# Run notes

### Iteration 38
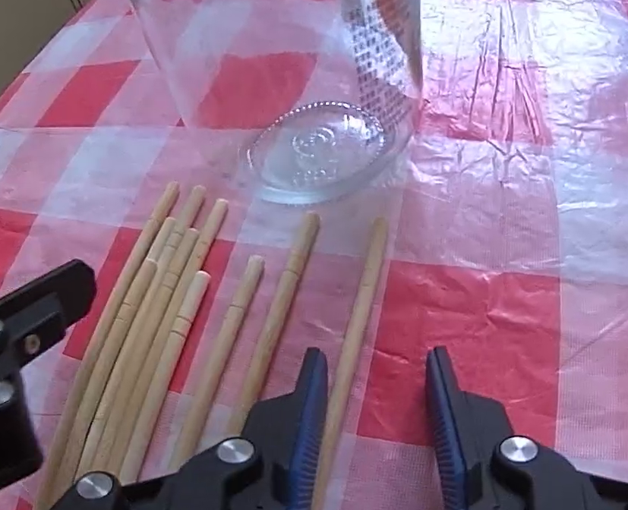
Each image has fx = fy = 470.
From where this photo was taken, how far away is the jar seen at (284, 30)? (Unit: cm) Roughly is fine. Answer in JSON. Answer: {"answer_cm": 11}

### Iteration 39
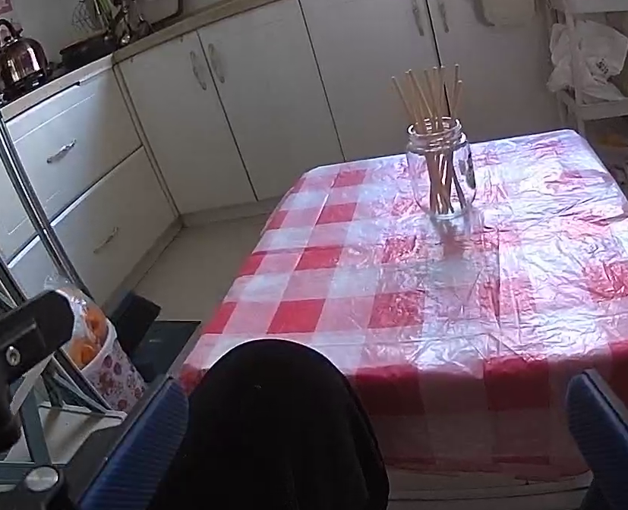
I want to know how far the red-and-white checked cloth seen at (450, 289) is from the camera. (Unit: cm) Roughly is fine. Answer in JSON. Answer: {"answer_cm": 47}
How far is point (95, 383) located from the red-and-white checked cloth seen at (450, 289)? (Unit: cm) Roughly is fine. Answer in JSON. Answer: {"answer_cm": 78}
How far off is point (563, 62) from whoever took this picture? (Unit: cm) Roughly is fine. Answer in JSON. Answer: {"answer_cm": 100}
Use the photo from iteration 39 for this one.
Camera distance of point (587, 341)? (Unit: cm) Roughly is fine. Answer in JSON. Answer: {"answer_cm": 35}
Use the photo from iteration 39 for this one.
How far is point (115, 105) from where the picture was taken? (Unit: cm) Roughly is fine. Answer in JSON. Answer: {"answer_cm": 156}
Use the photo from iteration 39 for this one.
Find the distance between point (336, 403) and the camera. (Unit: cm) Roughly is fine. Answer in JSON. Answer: {"answer_cm": 32}
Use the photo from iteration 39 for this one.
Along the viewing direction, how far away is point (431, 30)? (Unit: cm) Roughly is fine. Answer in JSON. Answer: {"answer_cm": 122}
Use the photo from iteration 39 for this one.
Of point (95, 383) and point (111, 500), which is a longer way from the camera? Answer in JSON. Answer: {"answer": "point (95, 383)"}
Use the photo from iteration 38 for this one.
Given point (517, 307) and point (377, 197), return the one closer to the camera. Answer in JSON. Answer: {"answer": "point (517, 307)"}
